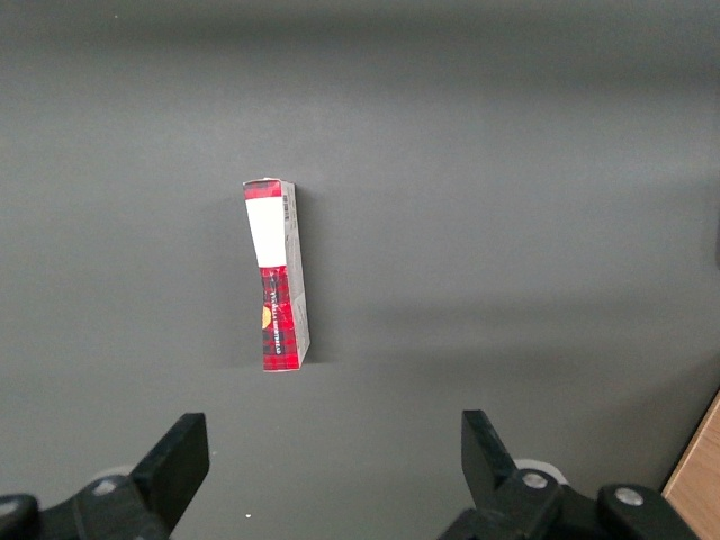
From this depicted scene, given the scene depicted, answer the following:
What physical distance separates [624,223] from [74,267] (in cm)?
67.6

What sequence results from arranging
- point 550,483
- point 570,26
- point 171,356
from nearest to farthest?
point 550,483 → point 570,26 → point 171,356

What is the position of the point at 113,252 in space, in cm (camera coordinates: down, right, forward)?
(-2.9, -30.6, 53.1)

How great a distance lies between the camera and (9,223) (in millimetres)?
518

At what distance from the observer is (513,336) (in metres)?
0.555

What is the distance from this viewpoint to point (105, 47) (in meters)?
0.489

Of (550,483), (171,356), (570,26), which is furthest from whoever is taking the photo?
(171,356)

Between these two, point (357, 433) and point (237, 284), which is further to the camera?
point (357, 433)

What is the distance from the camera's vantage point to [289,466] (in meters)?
0.590

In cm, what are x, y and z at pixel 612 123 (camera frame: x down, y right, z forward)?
(-17.9, 29.2, 50.7)

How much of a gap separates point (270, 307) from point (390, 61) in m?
0.309

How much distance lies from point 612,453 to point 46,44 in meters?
0.864

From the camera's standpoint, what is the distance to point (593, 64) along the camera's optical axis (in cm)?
49.4

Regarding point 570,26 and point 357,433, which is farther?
point 357,433

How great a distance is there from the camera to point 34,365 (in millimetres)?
558

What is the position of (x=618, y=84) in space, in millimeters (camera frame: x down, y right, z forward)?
(-220, 294, 499)

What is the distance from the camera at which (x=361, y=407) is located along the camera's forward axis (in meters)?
0.574

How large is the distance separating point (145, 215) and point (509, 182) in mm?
437

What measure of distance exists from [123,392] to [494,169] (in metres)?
0.548

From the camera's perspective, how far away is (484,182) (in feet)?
1.701

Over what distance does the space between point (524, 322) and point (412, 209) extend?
202mm

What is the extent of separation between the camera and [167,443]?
0.390 feet
